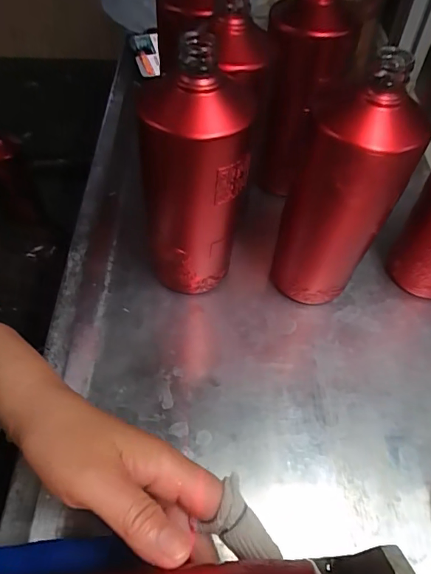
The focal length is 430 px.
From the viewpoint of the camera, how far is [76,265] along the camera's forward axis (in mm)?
430

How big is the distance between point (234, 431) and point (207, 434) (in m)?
0.02

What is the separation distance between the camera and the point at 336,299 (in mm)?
429

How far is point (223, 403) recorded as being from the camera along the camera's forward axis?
14.20 inches

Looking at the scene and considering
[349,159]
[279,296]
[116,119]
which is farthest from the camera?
[116,119]

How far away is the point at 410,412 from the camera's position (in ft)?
1.21

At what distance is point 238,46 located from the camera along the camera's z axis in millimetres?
360

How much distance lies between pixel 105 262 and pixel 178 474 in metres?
0.26

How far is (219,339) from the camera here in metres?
0.40

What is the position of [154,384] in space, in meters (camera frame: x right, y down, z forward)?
(-0.052, 0.083, 0.366)

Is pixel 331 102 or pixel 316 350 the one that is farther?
pixel 316 350

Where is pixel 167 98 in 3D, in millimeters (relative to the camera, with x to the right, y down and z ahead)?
(-37, -144, 334)

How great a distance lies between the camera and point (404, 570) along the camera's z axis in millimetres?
209

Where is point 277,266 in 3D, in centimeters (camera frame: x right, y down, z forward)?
(6.0, -1.9, 42.2)

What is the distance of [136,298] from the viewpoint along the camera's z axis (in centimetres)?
42.0

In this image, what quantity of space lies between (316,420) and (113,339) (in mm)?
189

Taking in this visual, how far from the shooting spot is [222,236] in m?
0.36

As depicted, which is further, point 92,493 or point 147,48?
point 147,48

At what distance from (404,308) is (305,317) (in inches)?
3.93

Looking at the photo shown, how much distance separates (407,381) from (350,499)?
117 millimetres

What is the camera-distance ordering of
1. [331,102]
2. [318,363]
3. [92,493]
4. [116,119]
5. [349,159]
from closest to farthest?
[92,493] < [349,159] < [331,102] < [318,363] < [116,119]

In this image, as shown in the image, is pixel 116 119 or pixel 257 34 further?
pixel 116 119

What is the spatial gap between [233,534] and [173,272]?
229mm
